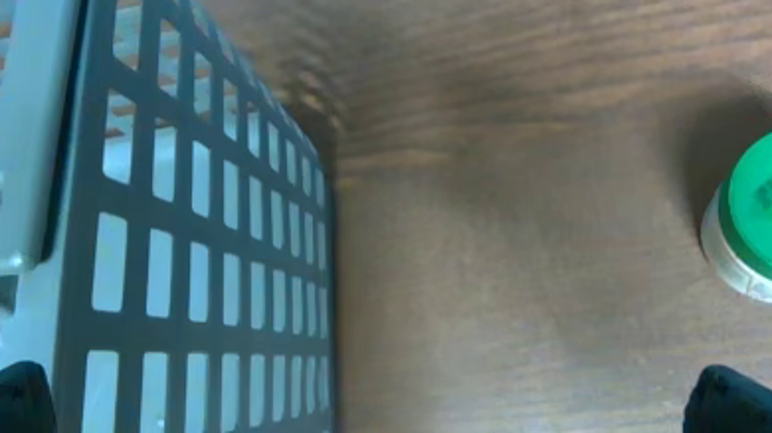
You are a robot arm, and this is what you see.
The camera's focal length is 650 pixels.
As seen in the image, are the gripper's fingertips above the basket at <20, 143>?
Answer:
No.
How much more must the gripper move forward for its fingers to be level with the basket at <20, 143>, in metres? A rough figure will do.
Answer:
It's 0.05 m.
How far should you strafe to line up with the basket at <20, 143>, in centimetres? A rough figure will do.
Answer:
My estimate is 7 cm to the left.
